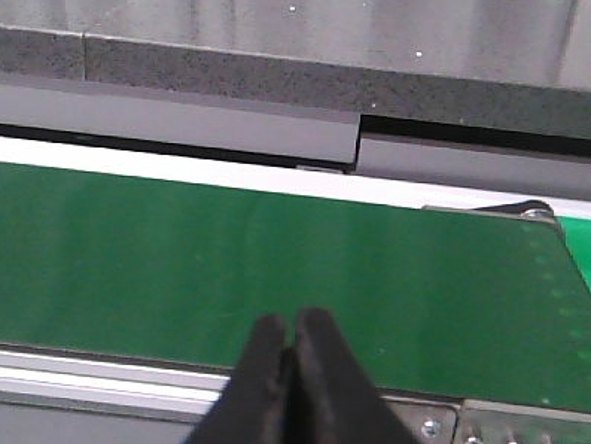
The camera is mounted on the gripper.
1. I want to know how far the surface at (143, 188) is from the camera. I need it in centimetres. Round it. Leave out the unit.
40
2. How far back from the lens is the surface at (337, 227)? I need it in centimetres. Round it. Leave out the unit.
39
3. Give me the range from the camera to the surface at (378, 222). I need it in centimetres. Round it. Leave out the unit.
40
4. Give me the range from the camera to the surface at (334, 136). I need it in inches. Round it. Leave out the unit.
23
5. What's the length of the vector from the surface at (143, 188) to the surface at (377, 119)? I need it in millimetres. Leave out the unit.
249
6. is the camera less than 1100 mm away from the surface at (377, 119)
Yes
